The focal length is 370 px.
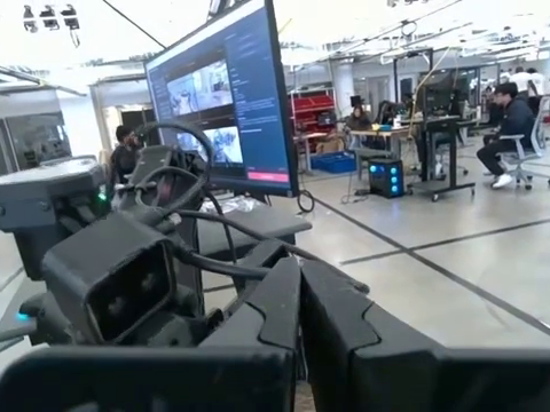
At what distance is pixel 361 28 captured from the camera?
16.835 ft

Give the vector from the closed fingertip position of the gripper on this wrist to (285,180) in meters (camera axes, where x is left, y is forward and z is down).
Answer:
(-0.016, 0.714, -0.076)

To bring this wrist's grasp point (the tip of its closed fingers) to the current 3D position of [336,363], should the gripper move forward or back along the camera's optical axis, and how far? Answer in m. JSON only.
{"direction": "back", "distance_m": 0.040}

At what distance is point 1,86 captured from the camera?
4558 millimetres

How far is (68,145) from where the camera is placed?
16.006 ft

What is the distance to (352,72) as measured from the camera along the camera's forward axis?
5.475 metres

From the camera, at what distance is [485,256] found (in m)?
2.975

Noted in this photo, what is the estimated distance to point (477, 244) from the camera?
323.2cm

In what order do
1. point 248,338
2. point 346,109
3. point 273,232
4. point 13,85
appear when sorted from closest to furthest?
point 248,338
point 273,232
point 13,85
point 346,109

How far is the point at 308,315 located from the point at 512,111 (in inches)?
195.69

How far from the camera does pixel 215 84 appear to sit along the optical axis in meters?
0.953

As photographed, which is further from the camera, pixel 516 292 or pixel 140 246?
pixel 516 292

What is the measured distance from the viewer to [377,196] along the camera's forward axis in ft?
16.481

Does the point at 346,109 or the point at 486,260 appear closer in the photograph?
the point at 486,260

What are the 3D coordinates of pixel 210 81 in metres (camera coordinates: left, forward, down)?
(0.172, 0.978, -0.328)

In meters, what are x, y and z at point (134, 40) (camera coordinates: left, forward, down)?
(1.804, 4.708, -2.123)

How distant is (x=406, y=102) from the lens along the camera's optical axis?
16.490ft

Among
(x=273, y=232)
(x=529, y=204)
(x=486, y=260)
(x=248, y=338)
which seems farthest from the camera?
(x=529, y=204)

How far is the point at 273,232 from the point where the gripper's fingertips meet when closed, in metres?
0.893

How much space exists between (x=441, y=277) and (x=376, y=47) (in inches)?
148.01

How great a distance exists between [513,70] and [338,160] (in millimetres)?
2668

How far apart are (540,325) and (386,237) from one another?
1.608 m

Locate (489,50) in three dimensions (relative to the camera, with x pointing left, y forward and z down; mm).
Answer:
(-2969, 5240, -2150)

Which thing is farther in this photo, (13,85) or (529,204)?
(13,85)

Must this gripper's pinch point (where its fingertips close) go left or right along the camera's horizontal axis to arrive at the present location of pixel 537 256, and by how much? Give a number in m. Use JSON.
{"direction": "right", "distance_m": 1.987}

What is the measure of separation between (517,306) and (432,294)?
0.476m

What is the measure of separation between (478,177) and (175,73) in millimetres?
4954
